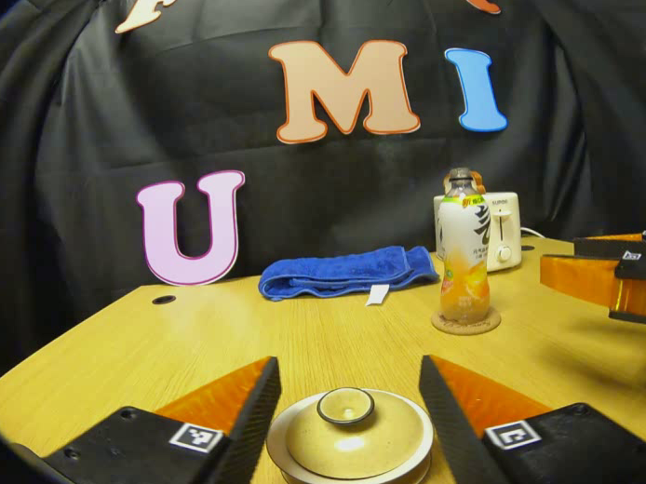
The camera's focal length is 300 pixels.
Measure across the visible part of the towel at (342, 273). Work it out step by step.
Real size ≈ 35.4 cm
Opposite edges: (259, 284), (431, 263)
Apparent size = √((431 − 259)² + (284 − 263)²) = 173 px
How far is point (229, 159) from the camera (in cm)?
66.4
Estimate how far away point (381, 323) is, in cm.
37.9
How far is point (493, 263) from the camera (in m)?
0.508
